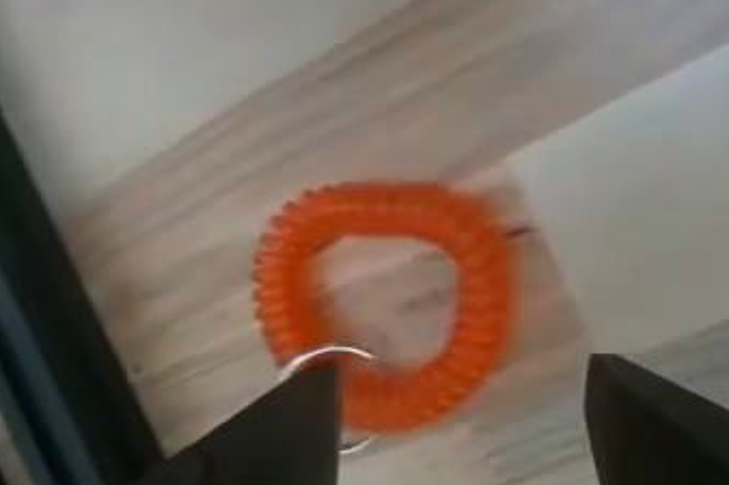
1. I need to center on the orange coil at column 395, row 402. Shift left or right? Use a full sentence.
To bring the tool in line with the orange coil at column 395, row 402, nudge it left.
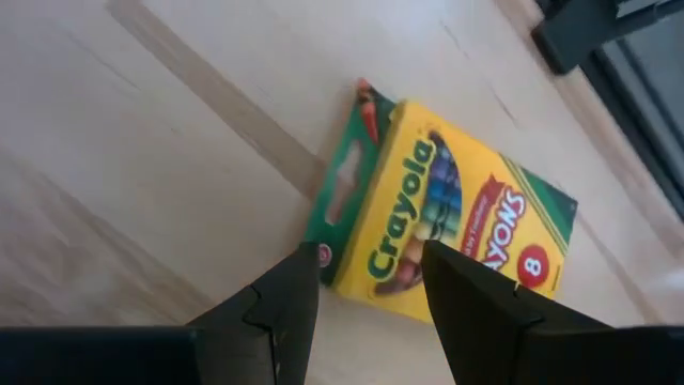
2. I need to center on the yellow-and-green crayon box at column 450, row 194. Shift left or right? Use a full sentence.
To bring the tool in line with the yellow-and-green crayon box at column 450, row 194, nudge it right.
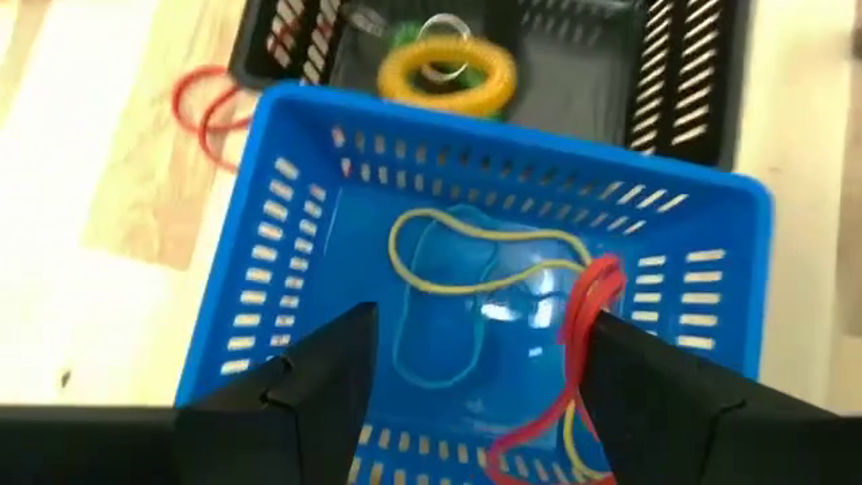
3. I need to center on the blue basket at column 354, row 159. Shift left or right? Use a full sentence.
To bring the tool in line with the blue basket at column 354, row 159, nudge it left.
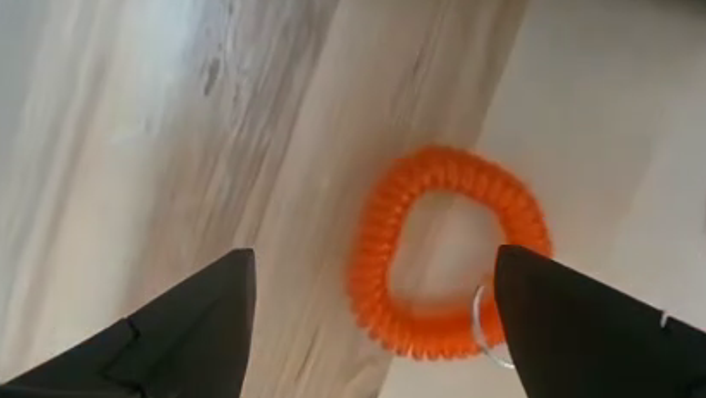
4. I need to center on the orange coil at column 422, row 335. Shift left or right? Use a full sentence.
To bring the tool in line with the orange coil at column 422, row 335, nudge it right.
